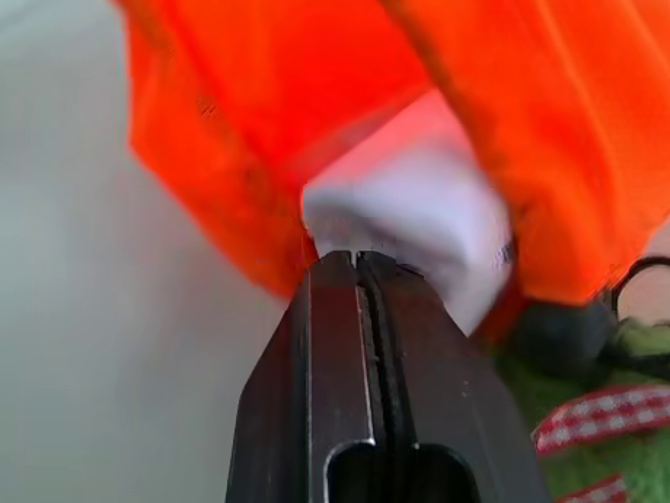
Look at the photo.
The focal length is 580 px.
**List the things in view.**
orange fabric, white tag-like piece, dark gripper, green material, red-and-white checked strip, dark rounded object, pale surface

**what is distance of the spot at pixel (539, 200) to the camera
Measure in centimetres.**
About 8.6cm

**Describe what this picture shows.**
A dark gripper with its jaws closed is up against a white tag-like piece amid bright orange fabric, with a pale surface on the left and green material with a red-and-white checked strip at the lower right.

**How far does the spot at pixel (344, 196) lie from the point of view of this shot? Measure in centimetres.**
About 8.7cm

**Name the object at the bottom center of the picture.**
dark gripper jaws

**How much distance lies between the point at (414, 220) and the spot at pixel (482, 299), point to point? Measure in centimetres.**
About 1.7cm

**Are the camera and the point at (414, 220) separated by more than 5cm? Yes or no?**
Yes

